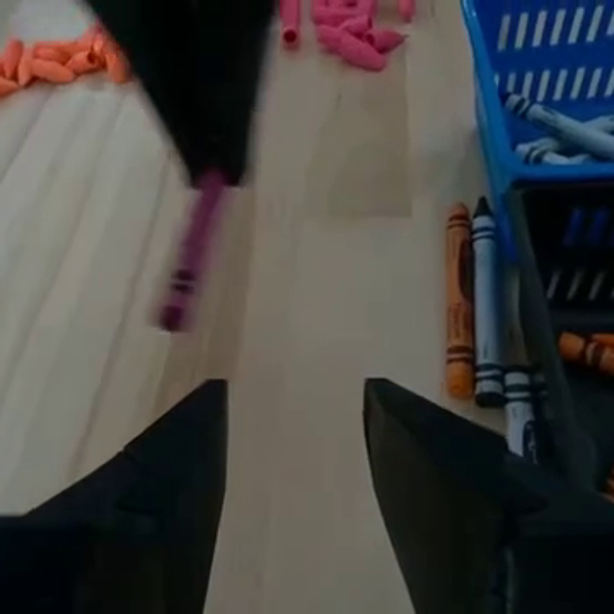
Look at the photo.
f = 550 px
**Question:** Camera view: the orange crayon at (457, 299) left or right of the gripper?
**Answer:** Right.

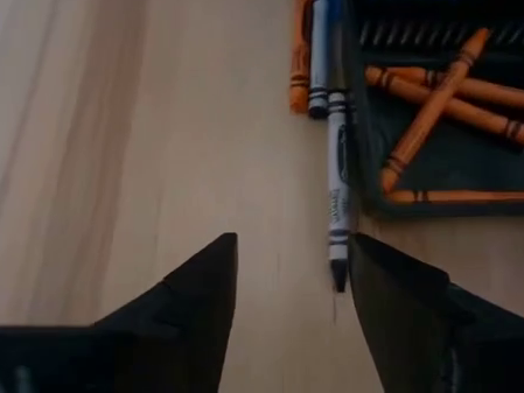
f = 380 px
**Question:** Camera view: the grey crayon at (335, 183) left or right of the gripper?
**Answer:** Right.

